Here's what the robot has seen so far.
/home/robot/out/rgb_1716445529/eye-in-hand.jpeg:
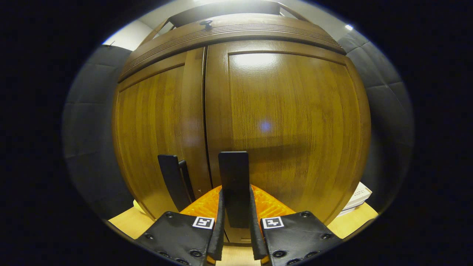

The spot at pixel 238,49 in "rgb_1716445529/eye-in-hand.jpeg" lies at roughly 12.9 cm from the camera.
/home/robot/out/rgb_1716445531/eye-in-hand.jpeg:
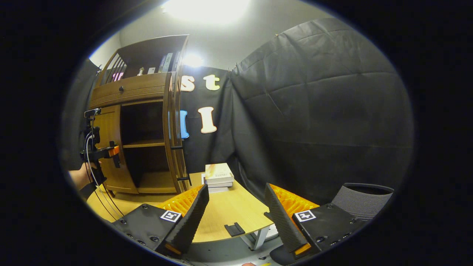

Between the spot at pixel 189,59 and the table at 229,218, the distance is 190.7 cm.
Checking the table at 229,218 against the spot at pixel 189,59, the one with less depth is the table at 229,218.
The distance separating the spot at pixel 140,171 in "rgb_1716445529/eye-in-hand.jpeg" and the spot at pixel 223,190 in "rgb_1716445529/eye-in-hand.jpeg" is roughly 19.2 cm.
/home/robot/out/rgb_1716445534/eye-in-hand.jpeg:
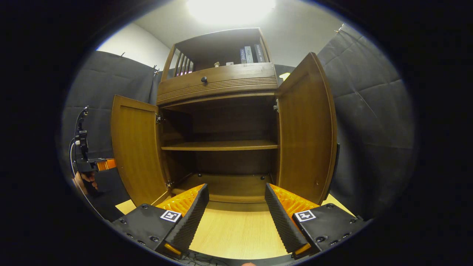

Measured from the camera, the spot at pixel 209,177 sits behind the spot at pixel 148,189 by 38.2 cm.
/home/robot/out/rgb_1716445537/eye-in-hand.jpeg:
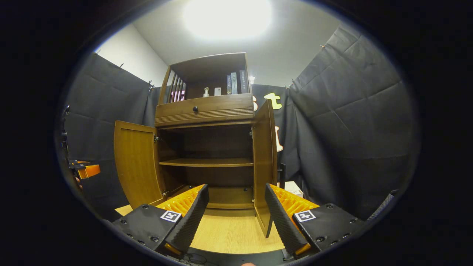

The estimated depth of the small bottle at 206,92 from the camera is 79.3 cm.
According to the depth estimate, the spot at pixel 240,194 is 71.2 cm from the camera.
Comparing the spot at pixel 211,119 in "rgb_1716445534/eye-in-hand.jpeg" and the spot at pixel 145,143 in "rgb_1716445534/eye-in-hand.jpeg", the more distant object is the spot at pixel 211,119 in "rgb_1716445534/eye-in-hand.jpeg".
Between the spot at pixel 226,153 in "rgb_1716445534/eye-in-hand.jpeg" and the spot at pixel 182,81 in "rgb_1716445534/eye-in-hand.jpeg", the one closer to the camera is the spot at pixel 182,81 in "rgb_1716445534/eye-in-hand.jpeg".
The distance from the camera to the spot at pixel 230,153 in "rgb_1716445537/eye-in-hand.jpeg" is 82.1 cm.
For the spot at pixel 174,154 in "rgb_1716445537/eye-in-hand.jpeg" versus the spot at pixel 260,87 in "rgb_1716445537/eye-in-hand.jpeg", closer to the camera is the spot at pixel 174,154 in "rgb_1716445537/eye-in-hand.jpeg".
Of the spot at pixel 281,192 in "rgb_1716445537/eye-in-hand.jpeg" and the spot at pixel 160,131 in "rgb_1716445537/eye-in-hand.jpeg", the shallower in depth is the spot at pixel 281,192 in "rgb_1716445537/eye-in-hand.jpeg".
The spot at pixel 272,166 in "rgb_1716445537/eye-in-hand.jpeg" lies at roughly 26.4 cm from the camera.
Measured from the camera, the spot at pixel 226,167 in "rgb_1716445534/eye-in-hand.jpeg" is 80.5 cm away.
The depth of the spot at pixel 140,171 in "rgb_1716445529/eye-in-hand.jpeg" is 17.0 cm.
